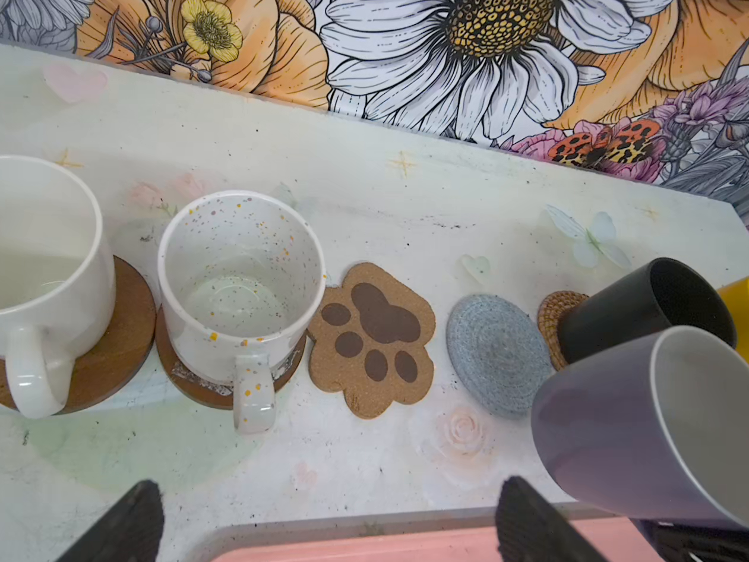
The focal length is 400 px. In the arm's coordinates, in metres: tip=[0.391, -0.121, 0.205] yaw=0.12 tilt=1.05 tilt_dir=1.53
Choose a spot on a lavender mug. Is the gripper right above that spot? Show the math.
Lavender mug: pixel (659, 426)
Spot straight below the gripper: (244, 535)
Gap right in the picture ~ 0.162 m
Gap up in the picture ~ 0.034 m
Picture right, in the arm's axes = (cos(yaw), sin(yaw)) = (cos(0.12), sin(0.12)) = (0.993, 0.120)
Picture up, in the arm's axes = (-sin(yaw), cos(yaw)) = (-0.120, 0.993)
Move = gap right * picture right + gap up * picture up = 0.162 * (0.993, 0.120) + 0.034 * (-0.120, 0.993) = (0.157, 0.053) m
Goal = tip + move = (0.391, -0.121) + (0.157, 0.053) = (0.548, -0.068) m
Distance to move = sqrt(0.157**2 + 0.053**2) = 0.166 m
Lined up (within 0.02 m)? 0.166 >= 0.02, so no
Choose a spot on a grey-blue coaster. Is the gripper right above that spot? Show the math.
Grey-blue coaster: pixel (496, 358)
Spot straight below the gripper: (244, 535)
Gap right in the picture ~ 0.208 m
Gap up in the picture ~ 0.126 m
Picture right, in the arm's axes = (cos(yaw), sin(yaw)) = (cos(0.12), sin(0.12)) = (0.993, 0.120)
Picture up, in the arm's axes = (-sin(yaw), cos(yaw)) = (-0.120, 0.993)
Move = gap right * picture right + gap up * picture up = 0.208 * (0.993, 0.120) + 0.126 * (-0.120, 0.993) = (0.191, 0.150) m
Goal = tip + move = (0.391, -0.121) + (0.191, 0.150) = (0.582, 0.029) m
Distance to move = sqrt(0.191**2 + 0.150**2) = 0.243 m
Lined up (within 0.02 m)? 0.243 >= 0.02, so no
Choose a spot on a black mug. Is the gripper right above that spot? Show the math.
Black mug: pixel (641, 309)
Spot straight below the gripper: (244, 535)
Gap right in the picture ~ 0.282 m
Gap up in the picture ~ 0.138 m
Picture right, in the arm's axes = (cos(yaw), sin(yaw)) = (cos(0.12), sin(0.12)) = (0.993, 0.120)
Picture up, in the arm's axes = (-sin(yaw), cos(yaw)) = (-0.120, 0.993)
Move = gap right * picture right + gap up * picture up = 0.282 * (0.993, 0.120) + 0.138 * (-0.120, 0.993) = (0.263, 0.171) m
Goal = tip + move = (0.391, -0.121) + (0.263, 0.171) = (0.654, 0.050) m
Distance to move = sqrt(0.263**2 + 0.171**2) = 0.314 m
Lined up (within 0.02 m)? 0.314 >= 0.02, so no
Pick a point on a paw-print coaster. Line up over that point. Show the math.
Paw-print coaster: pixel (369, 337)
Spot straight below the gripper: (244, 535)
Gap right in the picture ~ 0.087 m
Gap up in the picture ~ 0.130 m
Picture right, in the arm's axes = (cos(yaw), sin(yaw)) = (cos(0.12), sin(0.12)) = (0.993, 0.120)
Picture up, in the arm's axes = (-sin(yaw), cos(yaw)) = (-0.120, 0.993)
Move = gap right * picture right + gap up * picture up = 0.087 * (0.993, 0.120) + 0.130 * (-0.120, 0.993) = (0.071, 0.140) m
Goal = tip + move = (0.391, -0.121) + (0.071, 0.140) = (0.462, 0.019) m
Distance to move = sqrt(0.071**2 + 0.140**2) = 0.157 m
Lined up before the move (within 0.02 m)? 0.157 >= 0.02, so no
